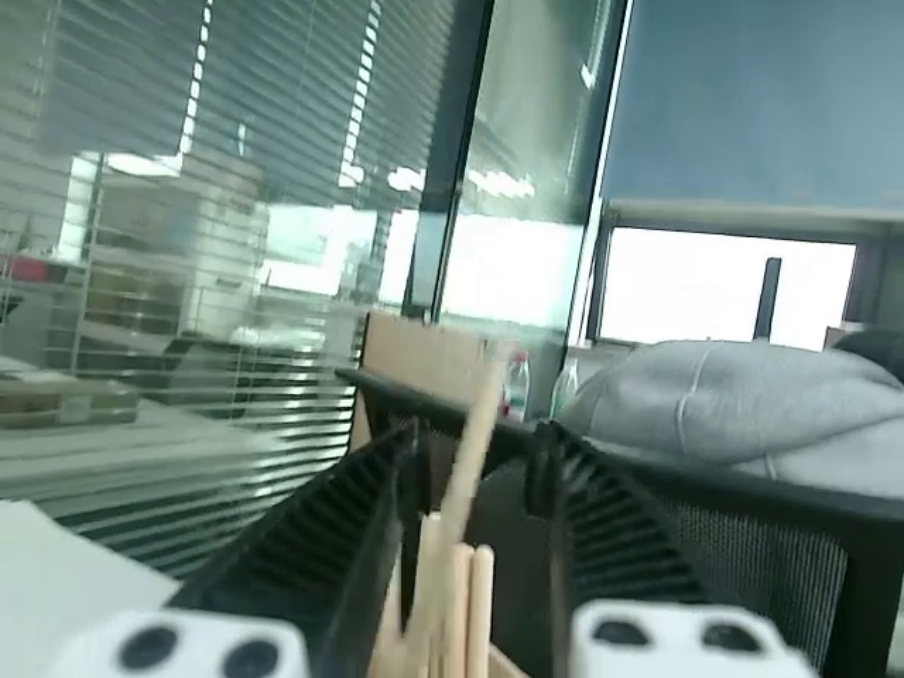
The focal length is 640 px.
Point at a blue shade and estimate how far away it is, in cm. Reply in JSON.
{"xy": [123, 52], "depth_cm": 73.1}
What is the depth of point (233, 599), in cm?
8.4
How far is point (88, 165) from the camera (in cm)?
71.6
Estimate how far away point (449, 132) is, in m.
1.331
